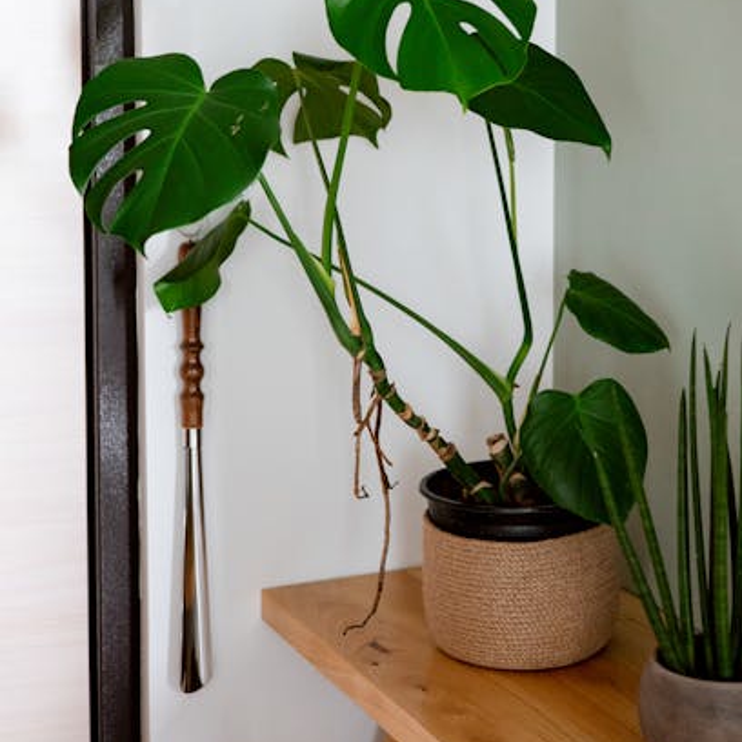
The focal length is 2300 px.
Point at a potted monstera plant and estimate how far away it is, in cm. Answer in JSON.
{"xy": [337, 102], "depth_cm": 225.9}
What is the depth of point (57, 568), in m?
2.323
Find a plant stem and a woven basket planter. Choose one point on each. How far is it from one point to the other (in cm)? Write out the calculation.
Plant stem: at (519, 279), depth ≈ 217.8 cm
Woven basket planter: at (515, 582), depth ≈ 209.1 cm
Offset in the image plane ≈ 27.1 cm
Depth offset = 217.8 - 209.1 = 8.7 cm
Straight-line distance = √(offset in the image plane² + depth offset²) = √(27.1² + 8.7²) = 28.5 cm
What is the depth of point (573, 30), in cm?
244.3
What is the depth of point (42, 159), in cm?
230.9
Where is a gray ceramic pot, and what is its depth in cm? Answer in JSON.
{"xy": [728, 730], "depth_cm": 179.5}
